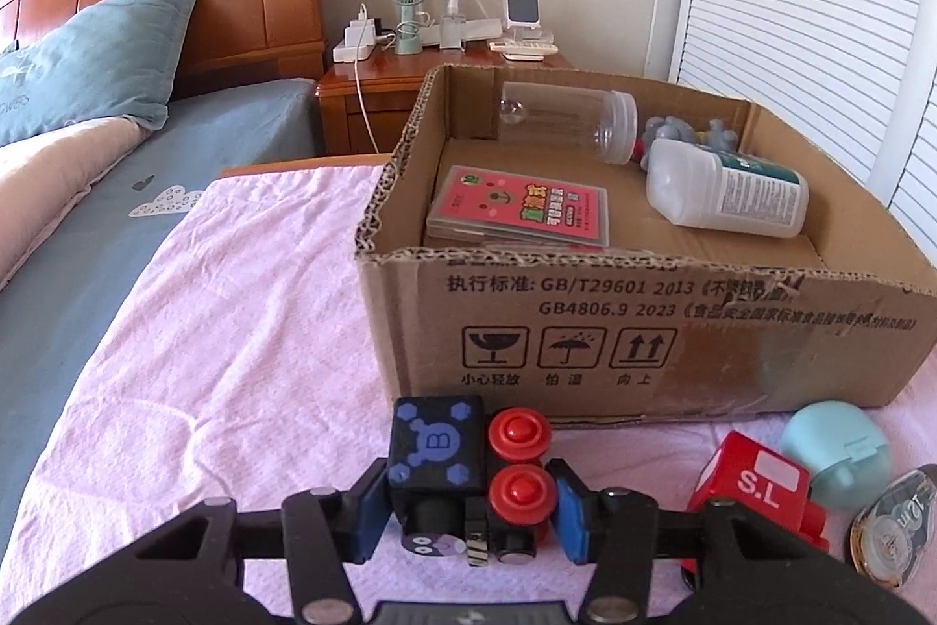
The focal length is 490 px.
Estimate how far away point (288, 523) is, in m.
0.084
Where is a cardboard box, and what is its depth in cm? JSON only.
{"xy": [679, 321], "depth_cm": 14.0}
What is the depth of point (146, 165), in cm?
56.7
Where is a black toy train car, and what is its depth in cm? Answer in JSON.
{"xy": [470, 485], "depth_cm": 12.7}
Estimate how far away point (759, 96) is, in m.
0.697
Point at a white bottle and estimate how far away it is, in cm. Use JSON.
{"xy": [697, 187], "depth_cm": 21.9}
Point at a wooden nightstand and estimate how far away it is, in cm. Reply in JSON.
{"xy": [390, 81], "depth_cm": 71.6}
